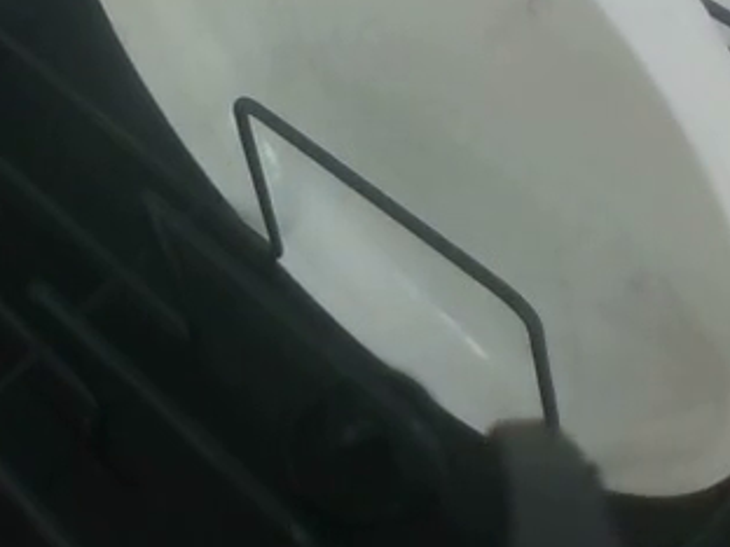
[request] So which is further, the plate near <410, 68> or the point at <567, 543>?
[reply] The plate near <410, 68>.
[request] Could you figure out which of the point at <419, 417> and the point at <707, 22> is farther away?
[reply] The point at <419, 417>.
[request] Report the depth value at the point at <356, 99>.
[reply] 30.3 cm.
